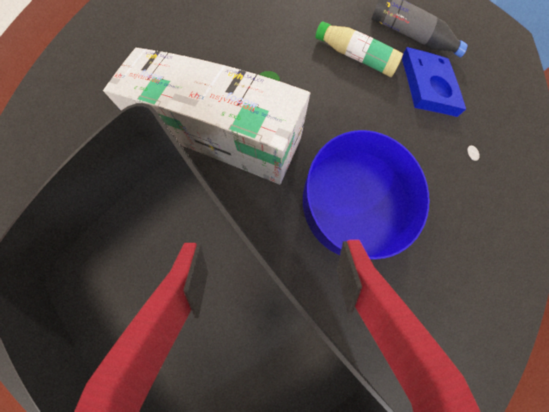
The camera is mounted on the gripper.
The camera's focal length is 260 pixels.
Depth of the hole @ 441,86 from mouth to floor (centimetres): 1
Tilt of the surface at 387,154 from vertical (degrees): 2
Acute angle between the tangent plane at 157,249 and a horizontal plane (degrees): 0
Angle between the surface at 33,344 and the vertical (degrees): 0
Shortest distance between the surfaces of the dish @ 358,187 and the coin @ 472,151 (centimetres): 14
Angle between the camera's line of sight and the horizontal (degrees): 78
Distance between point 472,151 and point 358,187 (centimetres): 21
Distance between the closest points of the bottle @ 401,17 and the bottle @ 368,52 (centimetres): 8
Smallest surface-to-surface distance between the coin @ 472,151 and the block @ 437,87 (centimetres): 5
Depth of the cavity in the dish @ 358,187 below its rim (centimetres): 5
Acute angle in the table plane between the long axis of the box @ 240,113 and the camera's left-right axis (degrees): 23
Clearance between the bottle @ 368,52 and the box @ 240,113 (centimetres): 16
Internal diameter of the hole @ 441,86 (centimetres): 4
